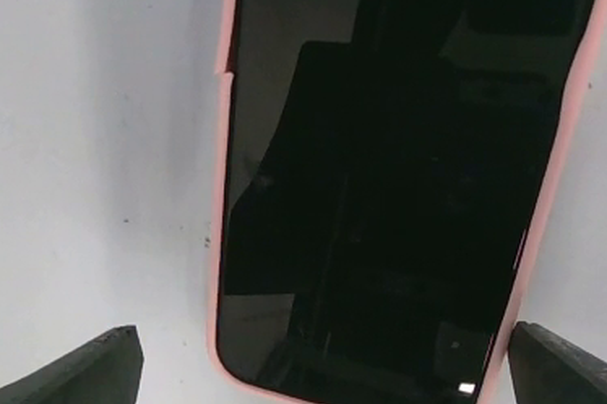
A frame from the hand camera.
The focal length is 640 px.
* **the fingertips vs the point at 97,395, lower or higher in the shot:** higher
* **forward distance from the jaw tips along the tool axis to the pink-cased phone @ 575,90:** 2.8 cm
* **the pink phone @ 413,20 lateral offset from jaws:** right 1.8 cm
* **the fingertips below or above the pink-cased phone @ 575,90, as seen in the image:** below
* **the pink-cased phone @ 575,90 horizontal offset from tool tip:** right 5.1 cm
